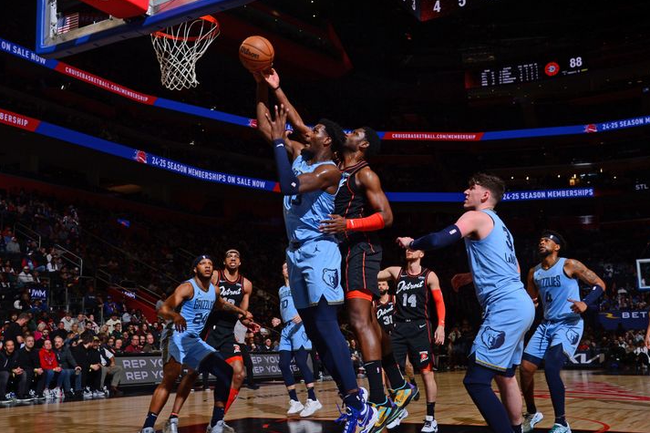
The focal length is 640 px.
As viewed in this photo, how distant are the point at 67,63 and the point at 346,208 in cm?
2295

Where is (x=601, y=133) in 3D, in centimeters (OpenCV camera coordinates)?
(1499, -450, 3487)

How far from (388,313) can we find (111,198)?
21789 millimetres

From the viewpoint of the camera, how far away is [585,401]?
9570mm

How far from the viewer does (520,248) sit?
33.5 metres

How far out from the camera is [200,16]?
256 inches

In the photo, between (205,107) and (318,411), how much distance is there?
78.8ft

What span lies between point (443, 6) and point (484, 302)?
17.9 meters

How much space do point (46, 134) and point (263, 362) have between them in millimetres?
12414

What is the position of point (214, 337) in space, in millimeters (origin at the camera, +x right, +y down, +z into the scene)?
(-1221, 1343, 7097)

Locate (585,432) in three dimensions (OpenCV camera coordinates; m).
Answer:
(2.41, 2.00, 5.92)

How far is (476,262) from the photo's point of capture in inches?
183

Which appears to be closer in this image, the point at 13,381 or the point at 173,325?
the point at 173,325

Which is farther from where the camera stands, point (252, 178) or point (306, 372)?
point (252, 178)

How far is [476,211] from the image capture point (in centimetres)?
468

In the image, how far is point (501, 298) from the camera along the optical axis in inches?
177

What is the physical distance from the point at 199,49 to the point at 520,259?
2621 centimetres

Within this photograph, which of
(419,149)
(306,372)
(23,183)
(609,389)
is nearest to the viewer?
(306,372)

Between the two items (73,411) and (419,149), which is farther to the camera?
(419,149)

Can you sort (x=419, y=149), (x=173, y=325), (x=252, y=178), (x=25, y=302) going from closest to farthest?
(x=173, y=325)
(x=25, y=302)
(x=252, y=178)
(x=419, y=149)

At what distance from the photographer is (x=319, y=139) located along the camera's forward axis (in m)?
5.44

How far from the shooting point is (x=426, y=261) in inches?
1354

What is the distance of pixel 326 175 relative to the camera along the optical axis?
16.5 feet
